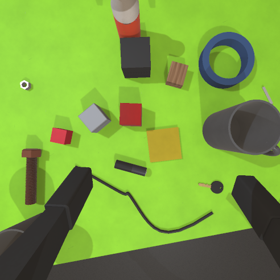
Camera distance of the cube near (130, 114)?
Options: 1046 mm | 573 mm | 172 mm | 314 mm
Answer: 314 mm
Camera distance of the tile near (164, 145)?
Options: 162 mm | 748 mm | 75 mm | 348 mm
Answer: 348 mm
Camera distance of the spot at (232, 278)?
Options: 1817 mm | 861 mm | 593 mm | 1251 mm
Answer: 1251 mm
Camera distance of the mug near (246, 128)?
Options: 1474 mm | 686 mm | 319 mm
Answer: 319 mm
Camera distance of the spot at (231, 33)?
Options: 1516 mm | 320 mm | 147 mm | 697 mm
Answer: 320 mm
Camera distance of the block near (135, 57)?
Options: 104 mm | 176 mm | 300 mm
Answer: 300 mm
